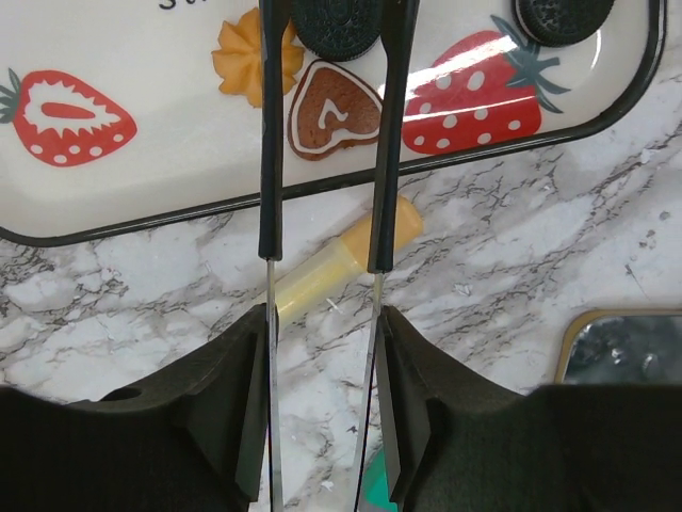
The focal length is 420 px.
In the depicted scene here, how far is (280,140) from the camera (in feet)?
0.42

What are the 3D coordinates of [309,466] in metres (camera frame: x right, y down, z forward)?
(-0.023, 0.136, 0.275)

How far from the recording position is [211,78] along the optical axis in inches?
8.11

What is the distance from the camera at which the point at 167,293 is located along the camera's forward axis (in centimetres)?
24.0

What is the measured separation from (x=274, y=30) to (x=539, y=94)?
0.490 feet

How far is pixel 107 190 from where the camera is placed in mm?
219

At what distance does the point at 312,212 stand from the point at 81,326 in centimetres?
15.3

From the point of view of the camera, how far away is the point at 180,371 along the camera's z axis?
0.09 metres

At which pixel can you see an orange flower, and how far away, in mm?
(243,66), 195 mm

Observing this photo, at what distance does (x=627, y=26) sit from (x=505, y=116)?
69 mm

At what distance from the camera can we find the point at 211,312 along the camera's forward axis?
0.24m

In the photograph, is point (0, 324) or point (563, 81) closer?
point (563, 81)

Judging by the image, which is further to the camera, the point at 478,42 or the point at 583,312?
the point at 583,312

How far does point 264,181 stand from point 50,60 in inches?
6.28

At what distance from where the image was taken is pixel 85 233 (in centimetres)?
21.0

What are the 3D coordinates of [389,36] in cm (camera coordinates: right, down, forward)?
(1.5, -7.3, 13.6)

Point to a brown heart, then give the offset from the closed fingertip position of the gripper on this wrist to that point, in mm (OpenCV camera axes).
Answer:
(336,110), offset (3, -92, 52)

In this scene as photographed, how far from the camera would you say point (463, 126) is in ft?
0.70
